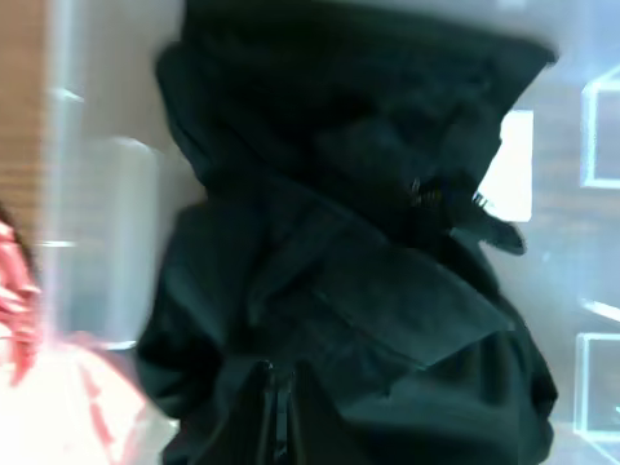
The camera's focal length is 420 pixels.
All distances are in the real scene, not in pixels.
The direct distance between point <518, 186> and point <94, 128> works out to 0.280 meters.
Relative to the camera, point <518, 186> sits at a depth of 0.288 meters.
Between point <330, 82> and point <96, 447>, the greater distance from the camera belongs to point <330, 82>.
